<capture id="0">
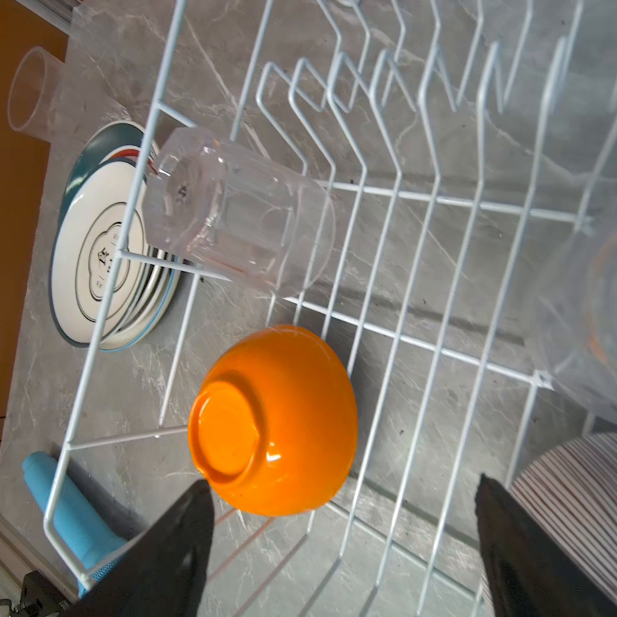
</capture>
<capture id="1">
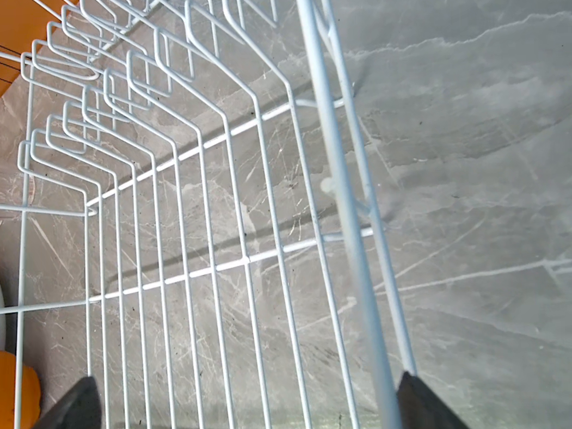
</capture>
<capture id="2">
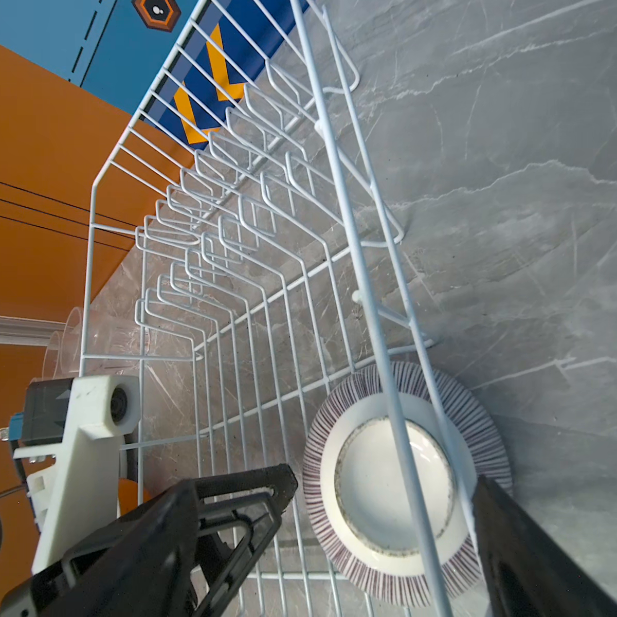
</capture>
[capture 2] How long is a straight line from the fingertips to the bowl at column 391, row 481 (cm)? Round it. 6cm.
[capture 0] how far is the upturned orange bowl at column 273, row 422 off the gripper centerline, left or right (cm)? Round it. Left 4cm.
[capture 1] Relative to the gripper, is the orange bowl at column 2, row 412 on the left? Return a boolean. True
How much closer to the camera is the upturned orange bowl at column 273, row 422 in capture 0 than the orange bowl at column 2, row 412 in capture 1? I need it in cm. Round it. 15cm.
